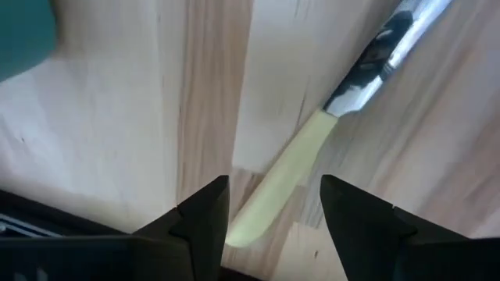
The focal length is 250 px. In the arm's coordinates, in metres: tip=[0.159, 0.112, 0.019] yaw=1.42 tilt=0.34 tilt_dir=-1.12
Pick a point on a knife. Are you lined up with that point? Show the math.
Knife: at (313, 148)
Where the gripper would land: (287, 152)
Error right in the picture ≈ 0.014 m
Error up in the picture ≈ 0.004 m
Picture right, in the arm's axes = (cos(yaw), sin(yaw)) = (cos(1.42), sin(1.42)) = (0.150, 0.989)
Picture up, in the arm's axes = (-sin(yaw), cos(yaw)) = (-0.989, 0.150)
Move = error right × picture right + error up × picture up = 0.014 × (0.150, 0.989) + 0.004 × (-0.989, 0.150) = (-0.002, 0.014) m
Target = tip + move = (0.159, 0.112) + (-0.002, 0.014) = (0.157, 0.126) m
Length of the move = √((-0.002)² + 0.014²) = 0.014 m
Lined up (within 0.02 m)? 0.014 < 0.02, so yes
